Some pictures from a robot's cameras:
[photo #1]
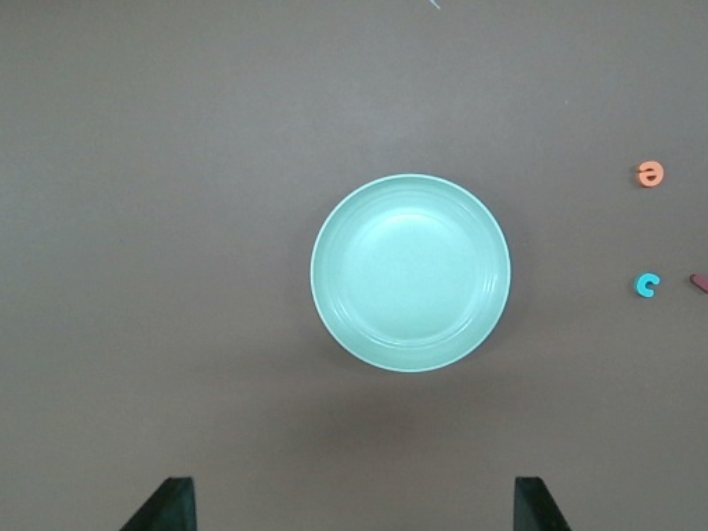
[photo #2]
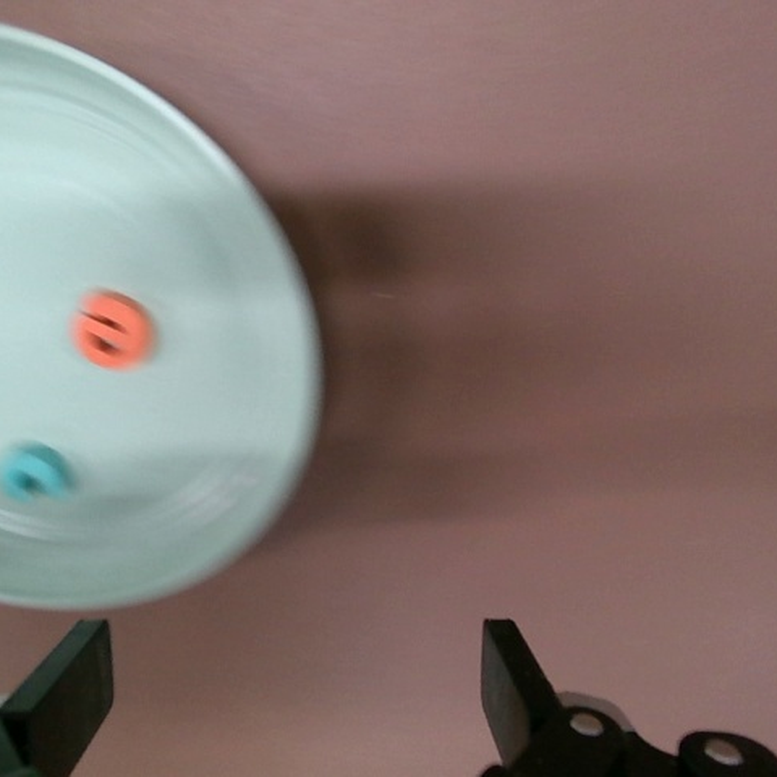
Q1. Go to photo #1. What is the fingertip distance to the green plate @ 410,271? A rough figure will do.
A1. 0.40 m

